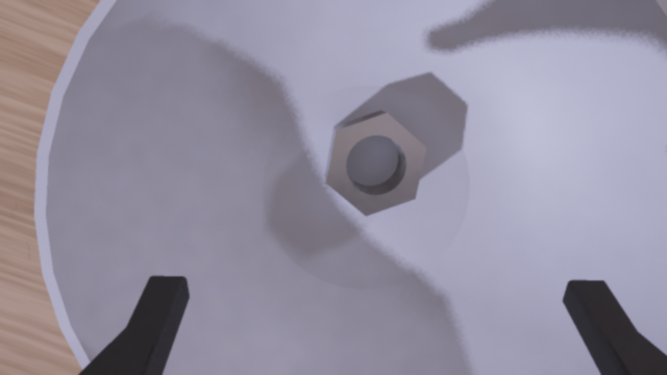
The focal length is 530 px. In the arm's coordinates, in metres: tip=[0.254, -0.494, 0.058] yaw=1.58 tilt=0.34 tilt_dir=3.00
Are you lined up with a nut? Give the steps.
Nut: pixel (392, 186)
Spot straight below the gripper: (351, 212)
Offset right in the image ~ 0.013 m
Offset up in the image ~ 0.013 m
Image right, in the arm's axes = (cos(yaw), sin(yaw)) = (cos(1.58), sin(1.58)) = (-0.009, 1.000)
Image up, in the arm's axes = (-sin(yaw), cos(yaw)) = (-1.000, -0.009)
Move = offset right * image right + offset up * image up = 0.013 * (-0.009, 1.000) + 0.013 * (-1.000, -0.009) = (-0.013, 0.013) m
Goal = tip + move = (0.254, -0.494) + (-0.013, 0.013) = (0.241, -0.481) m
Length of the move = sqrt((-0.013)**2 + 0.013**2) = 0.018 m
Lined up (within 0.02 m)? 0.018 < 0.02, so yes
